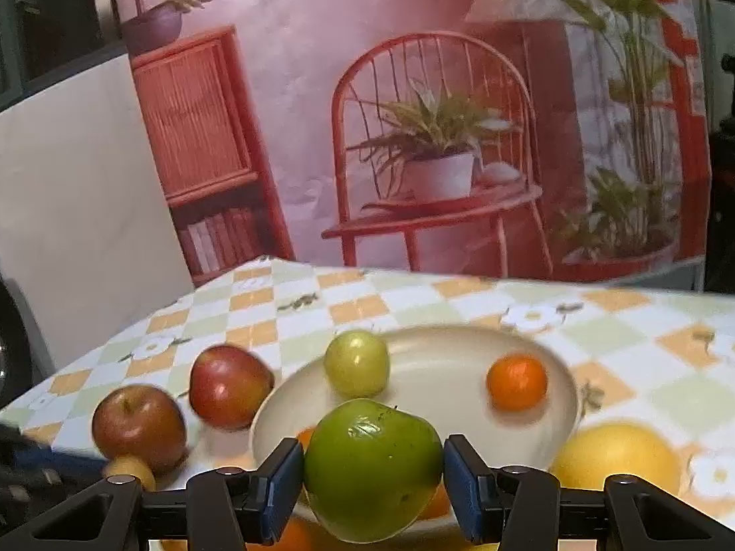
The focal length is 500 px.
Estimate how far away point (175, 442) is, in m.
0.304
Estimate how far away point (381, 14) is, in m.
0.789
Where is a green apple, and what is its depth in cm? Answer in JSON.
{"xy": [371, 459], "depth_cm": 13.2}
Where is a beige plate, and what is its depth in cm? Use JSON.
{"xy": [442, 366], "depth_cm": 35.8}
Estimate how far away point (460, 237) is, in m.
1.000
